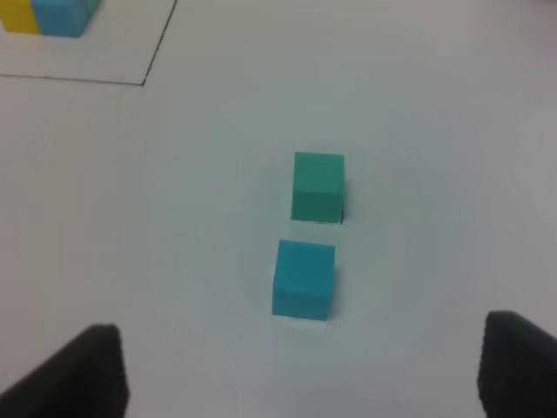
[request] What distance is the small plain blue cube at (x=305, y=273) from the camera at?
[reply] approx. 14.2 inches
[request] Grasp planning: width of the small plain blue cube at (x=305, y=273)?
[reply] approx. 1.6 inches
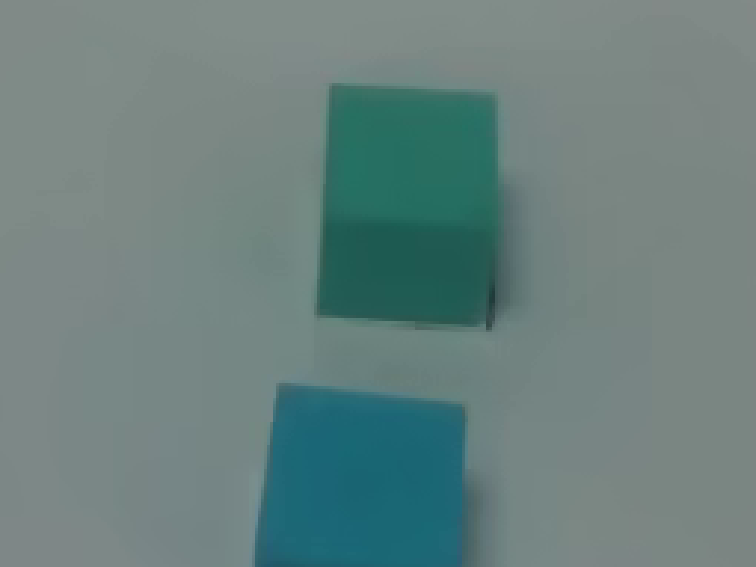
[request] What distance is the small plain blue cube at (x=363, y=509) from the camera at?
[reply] approx. 14.1 inches
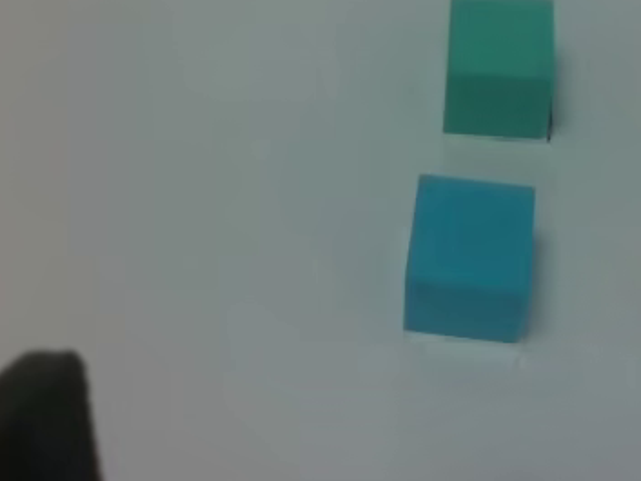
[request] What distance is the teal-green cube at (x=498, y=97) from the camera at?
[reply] approx. 16.4 inches
